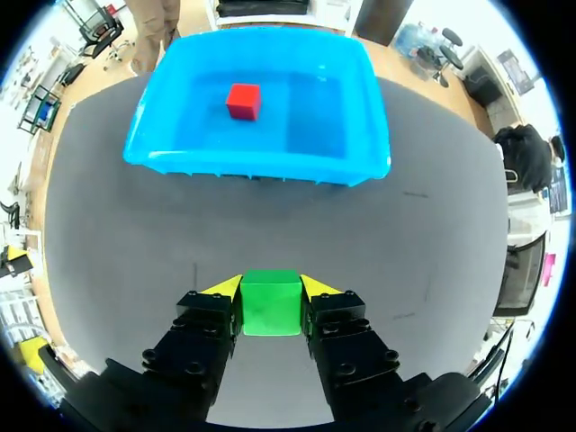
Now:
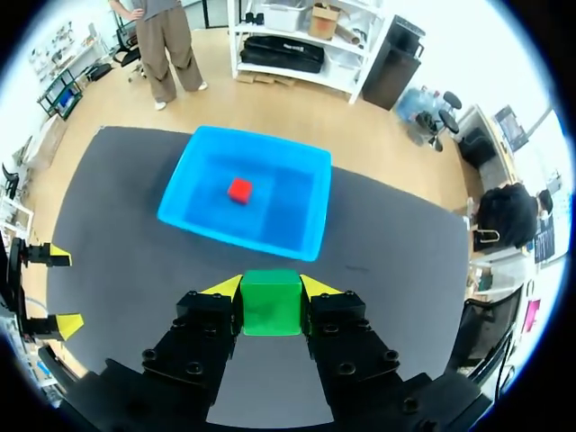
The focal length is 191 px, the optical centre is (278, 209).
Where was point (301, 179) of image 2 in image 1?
[323, 84]
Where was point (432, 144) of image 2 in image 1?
[437, 79]
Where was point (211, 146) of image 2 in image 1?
[194, 63]
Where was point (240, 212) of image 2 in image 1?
[248, 132]
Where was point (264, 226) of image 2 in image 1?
[286, 144]
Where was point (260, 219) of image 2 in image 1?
[279, 136]
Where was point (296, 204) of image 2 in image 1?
[326, 112]
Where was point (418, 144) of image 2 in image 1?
[423, 79]
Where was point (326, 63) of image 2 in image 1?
[312, 3]
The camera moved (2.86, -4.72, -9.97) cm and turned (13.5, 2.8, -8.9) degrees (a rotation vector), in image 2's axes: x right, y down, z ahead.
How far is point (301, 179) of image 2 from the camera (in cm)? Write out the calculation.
Match in image 1: (323, 84)
Lens distortion: too large to triangulate
Estimated depth ≈ 33.8 cm
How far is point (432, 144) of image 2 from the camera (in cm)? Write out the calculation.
Match in image 1: (437, 79)
Lens distortion: too large to triangulate
Estimated depth ≈ 139.6 cm
